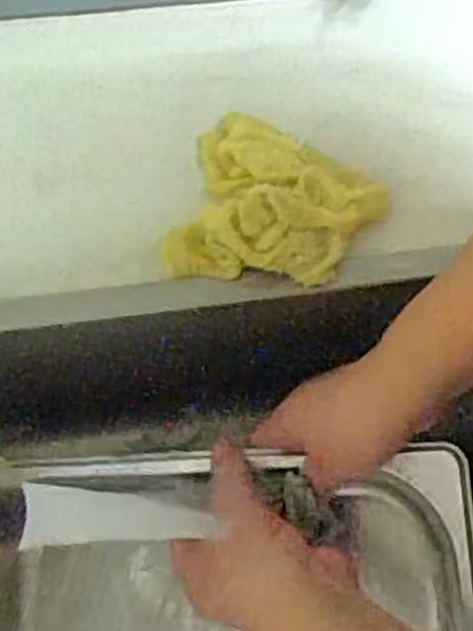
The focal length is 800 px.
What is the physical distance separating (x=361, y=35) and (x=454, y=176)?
123 millimetres

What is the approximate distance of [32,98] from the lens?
0.506 metres

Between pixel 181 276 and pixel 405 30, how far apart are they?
23.9 centimetres

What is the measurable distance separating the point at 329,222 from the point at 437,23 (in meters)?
0.192

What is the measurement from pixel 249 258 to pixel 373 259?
73 millimetres

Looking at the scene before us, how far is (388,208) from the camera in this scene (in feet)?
1.521

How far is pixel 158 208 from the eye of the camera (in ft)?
1.582

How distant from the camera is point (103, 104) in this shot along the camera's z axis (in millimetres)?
503

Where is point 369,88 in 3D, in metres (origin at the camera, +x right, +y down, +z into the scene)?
(0.088, -0.150, 0.512)

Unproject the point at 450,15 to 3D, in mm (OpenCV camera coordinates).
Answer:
(150, -210, 534)

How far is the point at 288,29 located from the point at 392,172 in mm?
128

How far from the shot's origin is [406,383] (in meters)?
0.425

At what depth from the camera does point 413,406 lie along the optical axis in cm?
42.8

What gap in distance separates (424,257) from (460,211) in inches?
1.95

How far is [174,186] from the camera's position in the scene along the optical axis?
48.7 centimetres

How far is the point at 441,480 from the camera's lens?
1.510 feet

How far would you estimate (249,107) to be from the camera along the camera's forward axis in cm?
50.1

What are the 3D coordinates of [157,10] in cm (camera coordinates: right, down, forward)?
(-5.4, -20.8, 52.6)

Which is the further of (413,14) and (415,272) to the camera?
(413,14)
